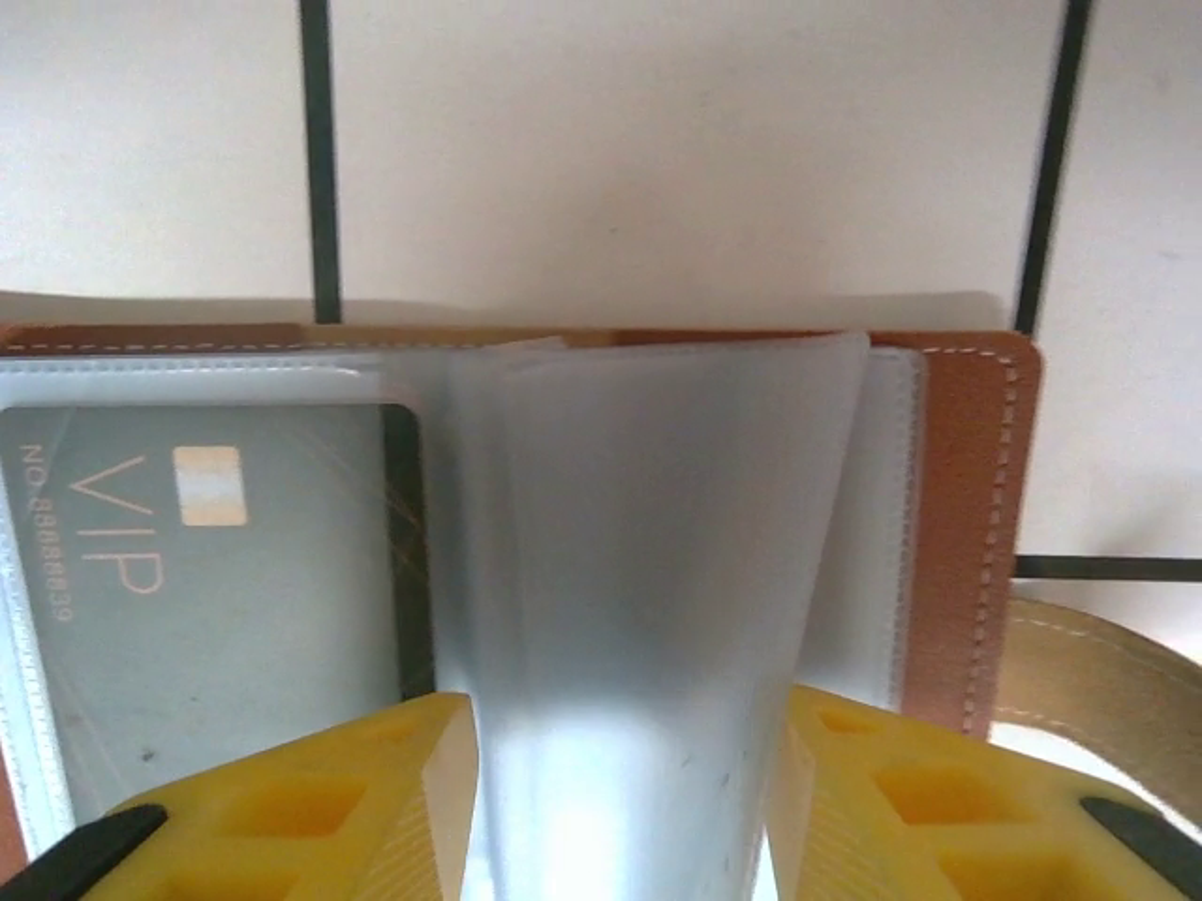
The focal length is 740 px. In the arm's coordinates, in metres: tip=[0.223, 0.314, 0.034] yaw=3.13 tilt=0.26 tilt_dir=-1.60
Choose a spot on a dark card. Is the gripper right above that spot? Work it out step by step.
Dark card: at (207, 564)
Where the gripper would land: (616, 713)
Gap right in the picture ≈ -0.056 m
Gap up in the picture ≈ 0.018 m
Picture right, in the arm's axes = (cos(yaw), sin(yaw)) = (cos(3.13), sin(3.13)) = (-1.000, 0.012)
Picture up, in the arm's axes = (-sin(yaw), cos(yaw)) = (-0.012, -1.000)
Move = gap right × picture right + gap up × picture up = -0.056 × (-1.000, 0.012) + 0.018 × (-0.012, -1.000) = (0.056, -0.019) m
Goal = tip + move = (0.223, 0.314) + (0.056, -0.019) = (0.279, 0.295) m
Length of the move = √(0.056² + (-0.019)²) = 0.059 m
Lined up (within 0.02 m)? 0.059 ≥ 0.02, so no
